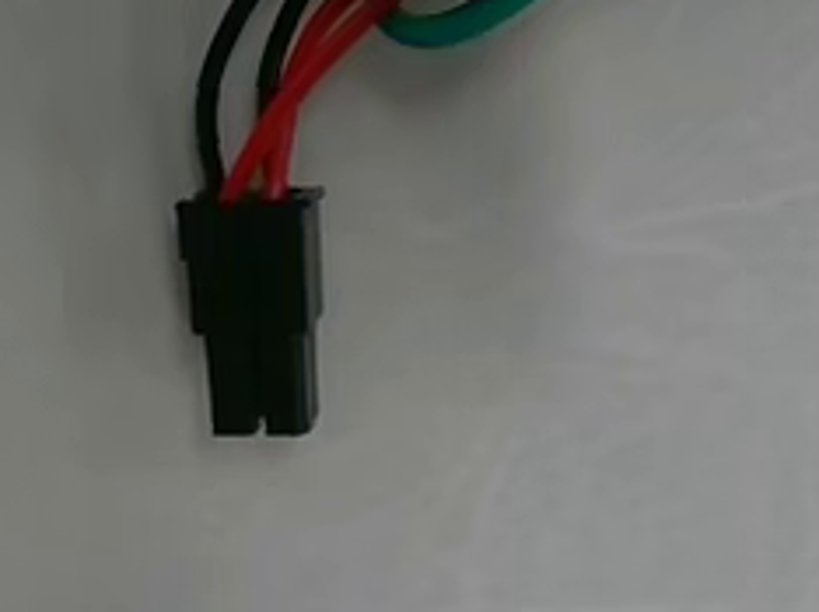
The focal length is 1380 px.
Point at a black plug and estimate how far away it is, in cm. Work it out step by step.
Pixel: (257, 288)
Opposite edges: (250, 201), (250, 435)
Apparent span = 435 − 201 = 234 px
True span ≈ 2.5 cm
Depth = focal length × true span / apparent span = 1380 × 2.5 / 234 = 14.7 cm
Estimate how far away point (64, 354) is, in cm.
15.8
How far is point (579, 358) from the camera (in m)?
0.157
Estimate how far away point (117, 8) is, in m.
0.150
